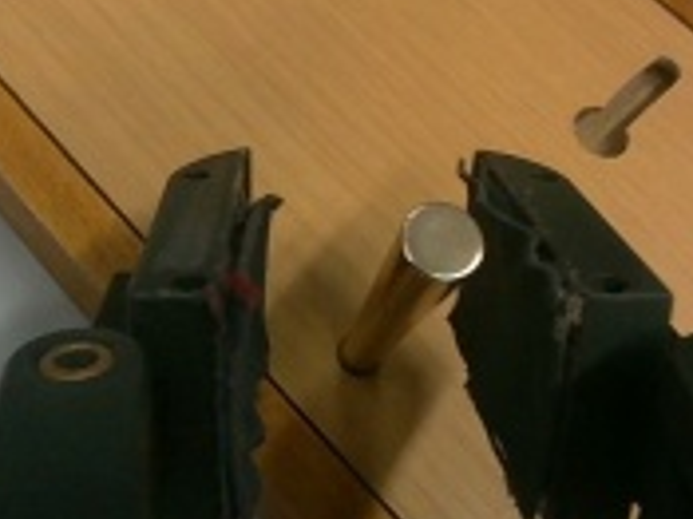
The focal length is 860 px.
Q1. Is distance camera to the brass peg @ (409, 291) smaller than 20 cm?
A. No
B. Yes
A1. B. Yes

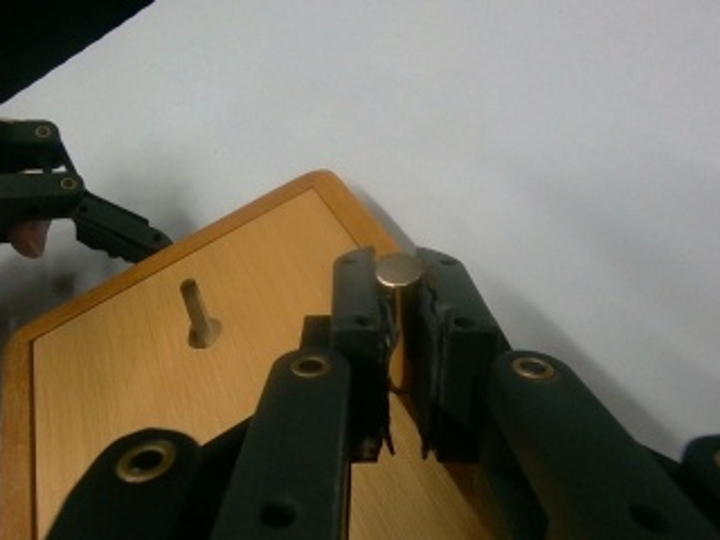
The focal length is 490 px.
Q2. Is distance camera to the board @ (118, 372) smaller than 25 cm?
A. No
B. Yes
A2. B. Yes

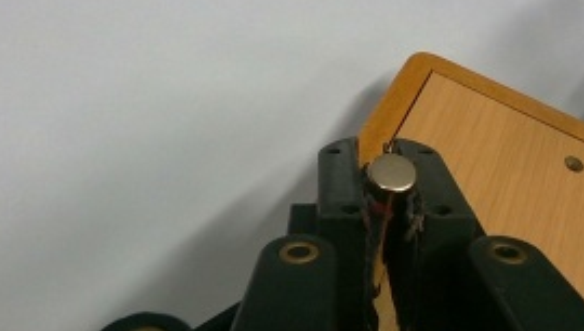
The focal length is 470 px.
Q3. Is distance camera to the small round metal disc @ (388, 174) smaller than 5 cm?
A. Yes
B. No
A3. B. No

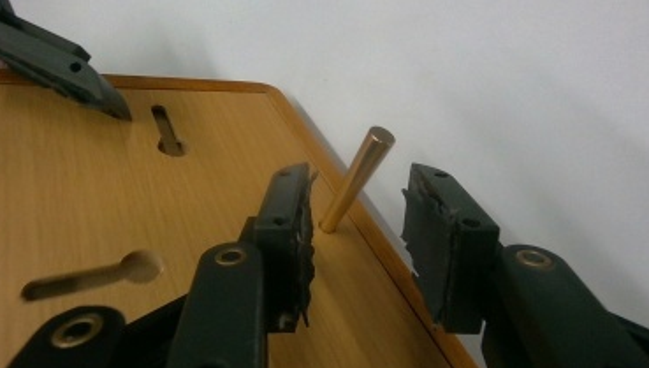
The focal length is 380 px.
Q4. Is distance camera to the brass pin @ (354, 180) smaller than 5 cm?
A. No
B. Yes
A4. A. No

